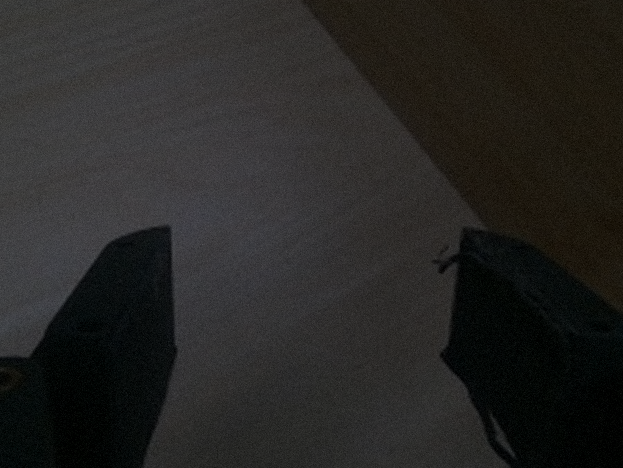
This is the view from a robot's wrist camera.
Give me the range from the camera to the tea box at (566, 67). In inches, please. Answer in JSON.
{"estimate_in": 4.6}
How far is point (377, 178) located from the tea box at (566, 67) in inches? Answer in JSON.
{"estimate_in": 2.2}
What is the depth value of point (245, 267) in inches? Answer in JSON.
{"estimate_in": 5.6}
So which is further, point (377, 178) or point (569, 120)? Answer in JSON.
{"estimate": "point (377, 178)"}
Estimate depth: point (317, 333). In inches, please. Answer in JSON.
{"estimate_in": 5.4}
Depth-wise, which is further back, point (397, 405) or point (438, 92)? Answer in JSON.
{"estimate": "point (438, 92)"}
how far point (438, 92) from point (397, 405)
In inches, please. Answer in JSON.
{"estimate_in": 3.0}
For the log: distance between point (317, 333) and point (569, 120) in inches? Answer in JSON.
{"estimate_in": 2.7}
